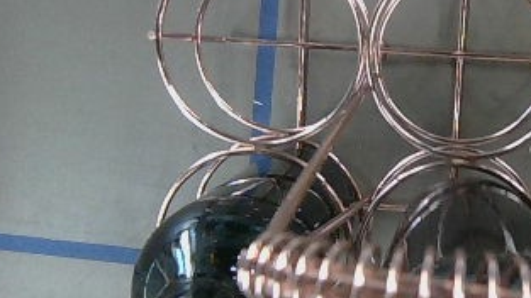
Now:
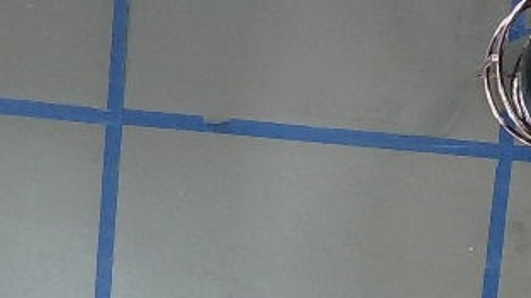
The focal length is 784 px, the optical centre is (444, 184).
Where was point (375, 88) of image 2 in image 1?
[109, 199]
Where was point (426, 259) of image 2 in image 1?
out of view
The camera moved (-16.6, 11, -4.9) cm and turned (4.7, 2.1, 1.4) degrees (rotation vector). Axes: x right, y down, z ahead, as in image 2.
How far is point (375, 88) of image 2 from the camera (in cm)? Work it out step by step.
Same point in image 1: (109, 199)
Lens distortion: small
With the camera's turn undone = (109, 199) rotated by (-4.7, -2.1, -1.4) degrees = (74, 273)
Shift in x = 74 - 375 = -301 px
Pixels from centre = 74 - 444 = -370 px
Depth = (focal length * move right - pixels from centre * move ahead) / shift = (784 * (-16.6) - (-370) * (-4.9)) / (-301) = (-13014.4 - 1813) / (-301) = -14827.4 / (-301) = 49.3 cm
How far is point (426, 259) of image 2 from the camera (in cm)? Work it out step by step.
Same point in image 1: out of view, so can't triangulate
Depth by eye ≈ 50.1 cm
